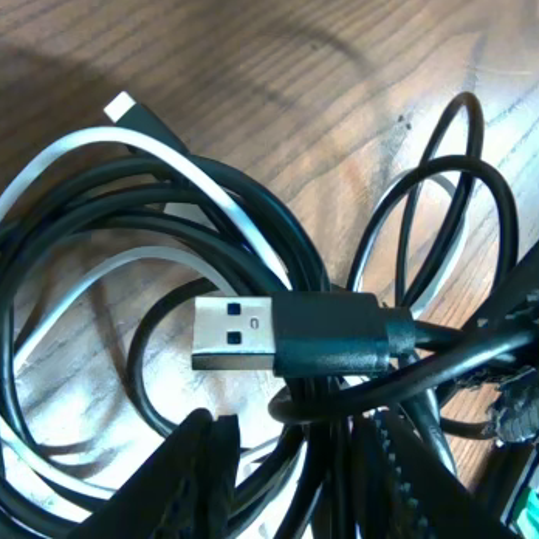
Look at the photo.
What's the minimum gripper opening that fits around the black USB plug located at column 301, row 335? Answer: About 0.6 in
Tell me the distance from the viewpoint to the black USB plug located at column 301, row 335. Answer: About 3.4 in
What is the length of the black USB plug located at column 301, row 335 at its widest or tallest, whichever is longer? Answer: About 1.5 in
